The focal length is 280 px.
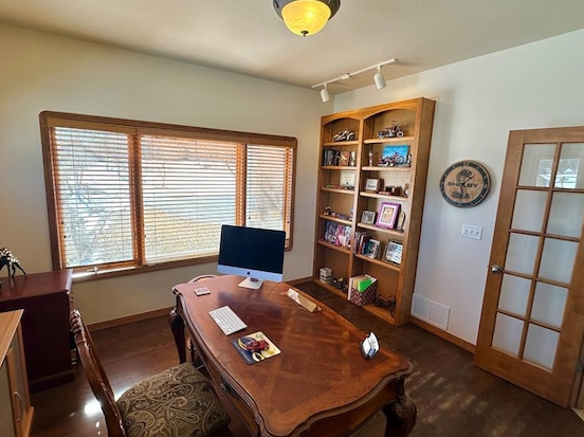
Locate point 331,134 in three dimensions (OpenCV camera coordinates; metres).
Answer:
(0.54, -1.17, 3.98)

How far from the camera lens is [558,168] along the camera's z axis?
2111 millimetres

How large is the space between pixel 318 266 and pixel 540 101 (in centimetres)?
296

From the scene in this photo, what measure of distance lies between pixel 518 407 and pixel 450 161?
6.66 feet

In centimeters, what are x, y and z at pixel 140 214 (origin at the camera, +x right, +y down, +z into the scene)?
(-154, -4, 276)

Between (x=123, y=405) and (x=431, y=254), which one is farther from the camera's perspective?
(x=431, y=254)

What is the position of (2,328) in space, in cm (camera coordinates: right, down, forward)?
(-144, 55, 134)

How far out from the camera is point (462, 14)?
1884mm

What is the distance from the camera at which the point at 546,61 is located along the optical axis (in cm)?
222

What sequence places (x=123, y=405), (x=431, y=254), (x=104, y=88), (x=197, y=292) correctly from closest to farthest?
(x=123, y=405), (x=197, y=292), (x=104, y=88), (x=431, y=254)

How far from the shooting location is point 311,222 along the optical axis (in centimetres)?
409

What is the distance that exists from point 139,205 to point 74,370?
1.46 meters

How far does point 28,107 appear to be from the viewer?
7.08ft

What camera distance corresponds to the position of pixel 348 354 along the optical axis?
1425 mm

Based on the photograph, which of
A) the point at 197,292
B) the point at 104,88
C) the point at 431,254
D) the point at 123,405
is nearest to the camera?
the point at 123,405

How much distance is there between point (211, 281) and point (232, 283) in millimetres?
167

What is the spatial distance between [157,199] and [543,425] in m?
3.55

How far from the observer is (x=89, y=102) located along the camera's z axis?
7.80 ft

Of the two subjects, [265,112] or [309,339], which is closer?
[309,339]

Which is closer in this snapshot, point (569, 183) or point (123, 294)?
point (569, 183)

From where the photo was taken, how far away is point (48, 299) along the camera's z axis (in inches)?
74.9

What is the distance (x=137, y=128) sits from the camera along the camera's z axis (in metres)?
2.60

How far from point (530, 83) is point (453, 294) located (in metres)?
1.92
